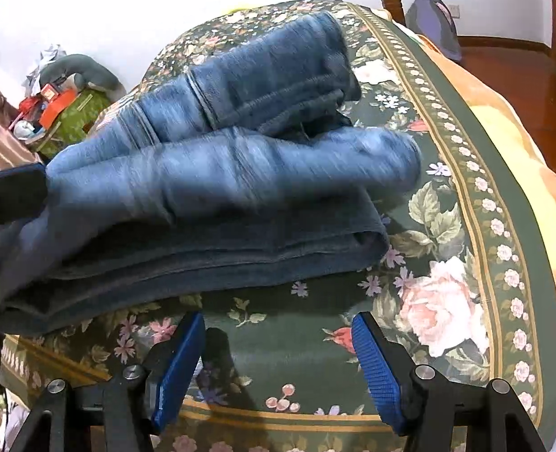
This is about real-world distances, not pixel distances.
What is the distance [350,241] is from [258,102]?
72 millimetres

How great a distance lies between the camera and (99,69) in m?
1.251

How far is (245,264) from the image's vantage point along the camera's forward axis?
0.125 meters

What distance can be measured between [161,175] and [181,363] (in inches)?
2.49

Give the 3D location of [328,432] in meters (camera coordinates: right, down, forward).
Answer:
(0.024, 0.094, 0.100)

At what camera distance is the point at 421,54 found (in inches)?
10.98

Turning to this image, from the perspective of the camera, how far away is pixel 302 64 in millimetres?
99

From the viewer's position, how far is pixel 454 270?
13.3cm

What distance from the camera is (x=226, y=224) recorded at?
0.381 feet

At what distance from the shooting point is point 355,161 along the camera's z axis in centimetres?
9.1

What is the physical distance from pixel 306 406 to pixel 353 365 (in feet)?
0.095

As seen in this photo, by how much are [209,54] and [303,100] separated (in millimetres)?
632

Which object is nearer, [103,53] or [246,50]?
[246,50]

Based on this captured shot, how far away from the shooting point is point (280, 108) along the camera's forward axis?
10.6cm

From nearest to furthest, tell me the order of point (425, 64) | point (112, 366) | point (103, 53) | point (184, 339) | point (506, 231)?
point (184, 339), point (112, 366), point (506, 231), point (425, 64), point (103, 53)

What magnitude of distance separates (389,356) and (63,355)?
0.559 feet

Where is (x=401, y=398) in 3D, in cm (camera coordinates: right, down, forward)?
(3.4, 4.6, 5.9)

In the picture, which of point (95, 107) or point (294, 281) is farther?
point (95, 107)

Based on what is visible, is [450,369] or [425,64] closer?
[450,369]

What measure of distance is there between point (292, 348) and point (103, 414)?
0.089 m

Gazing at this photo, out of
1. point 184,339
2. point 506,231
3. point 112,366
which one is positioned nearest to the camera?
point 184,339

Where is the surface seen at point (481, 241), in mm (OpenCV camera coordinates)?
(124, 6, 136)

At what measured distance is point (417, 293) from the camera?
0.132 metres
